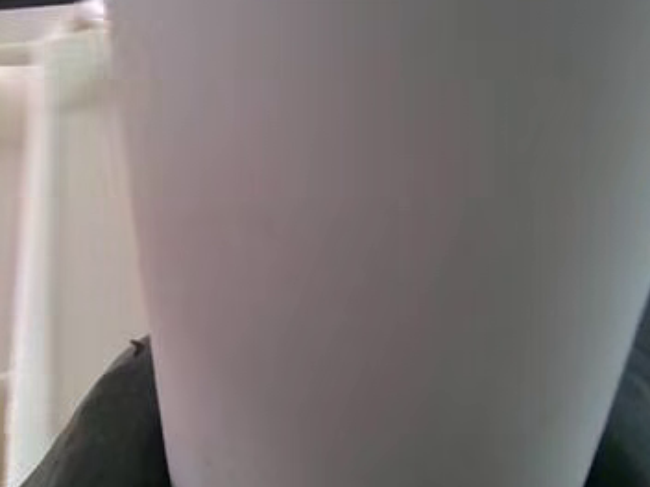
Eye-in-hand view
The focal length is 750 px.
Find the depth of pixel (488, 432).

52 mm.

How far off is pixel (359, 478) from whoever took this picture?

53 mm.

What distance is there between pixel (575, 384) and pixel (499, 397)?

6 mm.

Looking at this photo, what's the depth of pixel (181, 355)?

55 mm.

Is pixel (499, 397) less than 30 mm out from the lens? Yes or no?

No.

